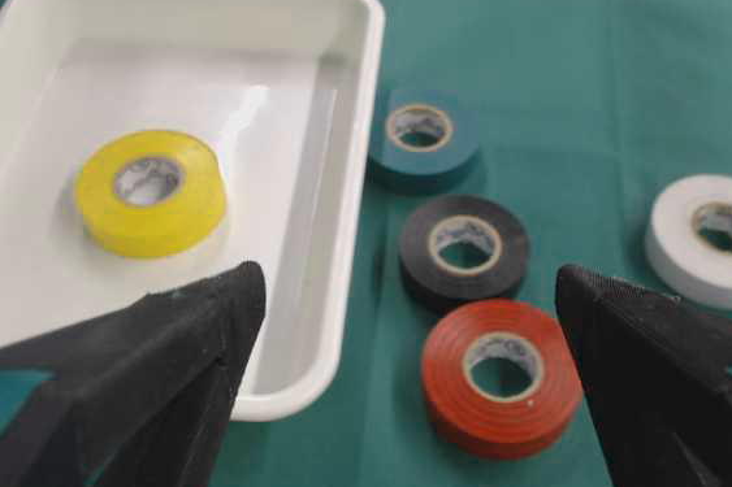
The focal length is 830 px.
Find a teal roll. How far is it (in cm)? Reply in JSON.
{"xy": [425, 155], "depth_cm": 45.5}
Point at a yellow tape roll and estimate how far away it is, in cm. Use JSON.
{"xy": [148, 191], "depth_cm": 44.8}
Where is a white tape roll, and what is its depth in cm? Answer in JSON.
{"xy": [720, 242], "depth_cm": 44.5}
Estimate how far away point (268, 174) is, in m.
0.464
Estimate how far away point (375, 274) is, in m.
0.426
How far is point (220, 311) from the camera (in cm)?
13.9
